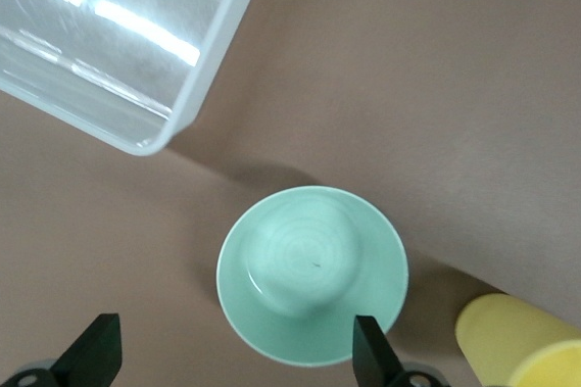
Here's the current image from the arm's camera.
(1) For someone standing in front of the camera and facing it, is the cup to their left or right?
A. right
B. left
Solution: B. left
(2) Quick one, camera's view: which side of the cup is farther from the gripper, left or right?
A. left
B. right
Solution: B. right
